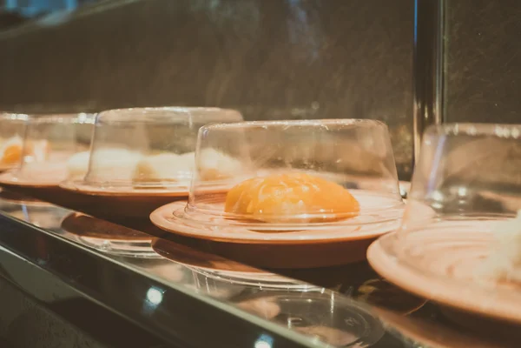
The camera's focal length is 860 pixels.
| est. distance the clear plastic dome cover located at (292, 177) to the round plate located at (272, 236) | 76 millimetres |
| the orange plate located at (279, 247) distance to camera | 458 millimetres |
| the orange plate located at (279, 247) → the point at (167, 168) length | 218 millimetres |
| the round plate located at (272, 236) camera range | 453 millimetres |
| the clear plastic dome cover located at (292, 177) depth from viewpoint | 521 millimetres |
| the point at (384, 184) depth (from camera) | 562 millimetres |
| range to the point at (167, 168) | 656 millimetres |
